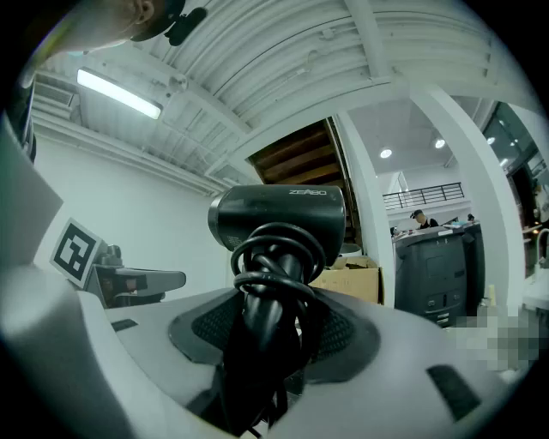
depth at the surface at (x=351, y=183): 1.918 m
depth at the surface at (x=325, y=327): 0.070 m
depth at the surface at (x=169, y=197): 1.823 m
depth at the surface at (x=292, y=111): 1.086 m
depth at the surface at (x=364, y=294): 0.519 m
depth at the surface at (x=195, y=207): 2.231 m
